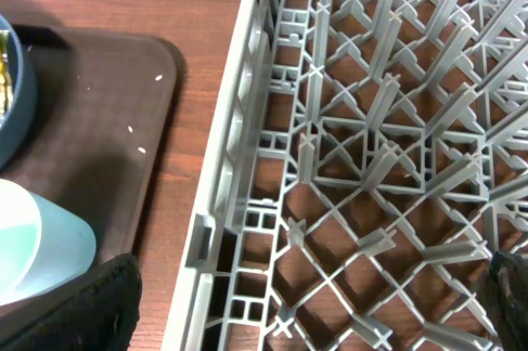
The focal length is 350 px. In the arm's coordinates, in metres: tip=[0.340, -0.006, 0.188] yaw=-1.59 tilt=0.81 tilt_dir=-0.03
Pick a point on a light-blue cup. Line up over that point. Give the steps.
Light-blue cup: pixel (26, 271)
Spot straight below the gripper: (303, 291)
Gap right in the picture: about -0.156 m
Gap up in the picture: about 0.008 m
Picture right, in the arm's axes = (cos(yaw), sin(yaw)) = (cos(-1.59), sin(-1.59)) = (-0.019, -1.000)
Picture up, in the arm's axes = (-sin(yaw), cos(yaw)) = (1.000, -0.019)
Move = gap right * picture right + gap up * picture up = -0.156 * (-0.019, -1.000) + 0.008 * (1.000, -0.019) = (0.011, 0.156) m
Goal = tip + move = (0.340, -0.006) + (0.011, 0.156) = (0.351, 0.150) m
Distance to move = sqrt(0.011^2 + 0.156^2) = 0.156 m
Lined up before the move (within 0.02 m)? 0.156 >= 0.02, so no
